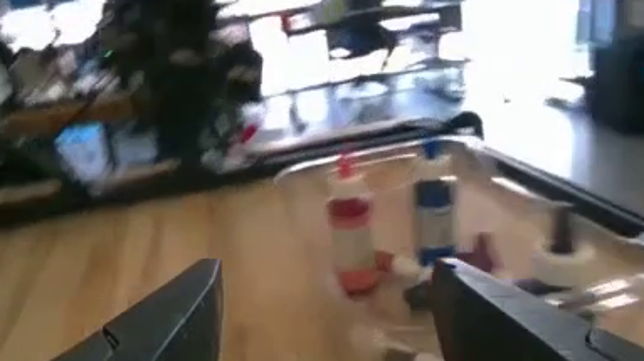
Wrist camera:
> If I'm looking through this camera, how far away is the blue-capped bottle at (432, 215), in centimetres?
44.8
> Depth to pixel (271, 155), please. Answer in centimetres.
81.0
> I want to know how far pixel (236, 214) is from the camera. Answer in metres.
0.662
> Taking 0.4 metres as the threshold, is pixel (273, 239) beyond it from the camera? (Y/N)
Y
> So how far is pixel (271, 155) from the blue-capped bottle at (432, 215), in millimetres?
403
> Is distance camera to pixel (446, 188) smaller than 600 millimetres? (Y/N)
Y
